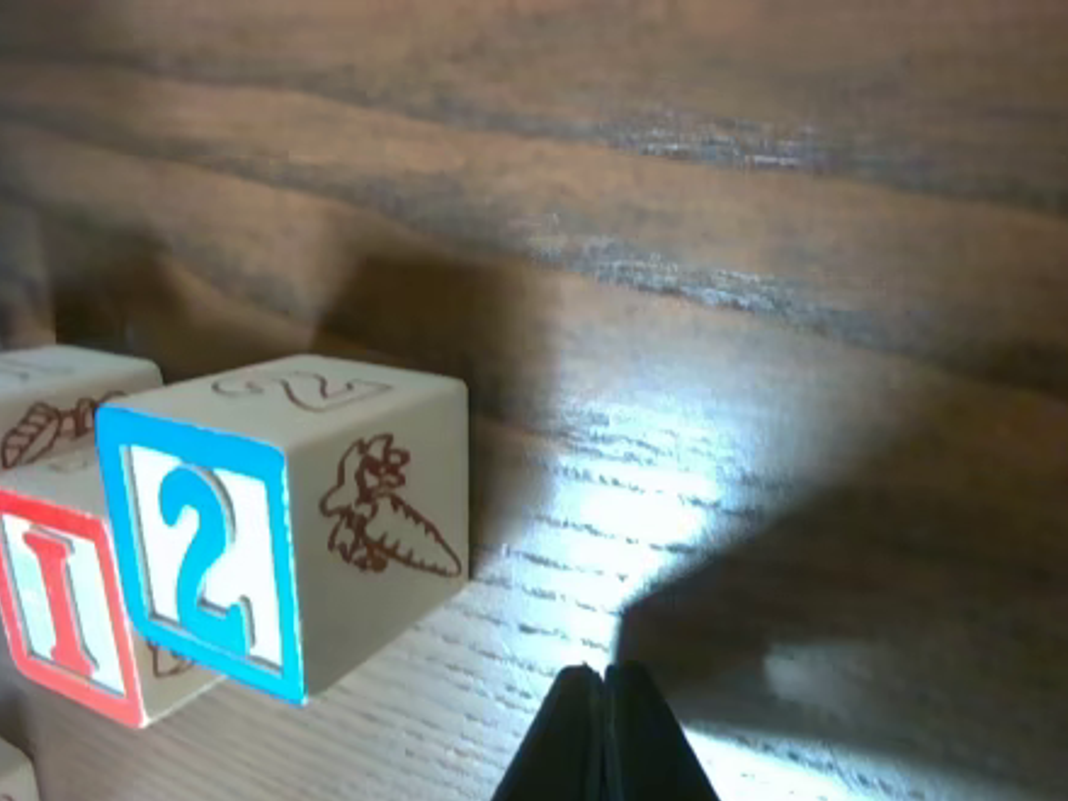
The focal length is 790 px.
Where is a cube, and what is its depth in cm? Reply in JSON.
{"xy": [78, 646], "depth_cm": 10.1}
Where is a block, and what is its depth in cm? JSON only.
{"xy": [285, 462], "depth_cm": 7.4}
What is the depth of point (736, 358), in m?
0.082
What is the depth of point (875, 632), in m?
0.083
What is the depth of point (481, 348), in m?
0.097
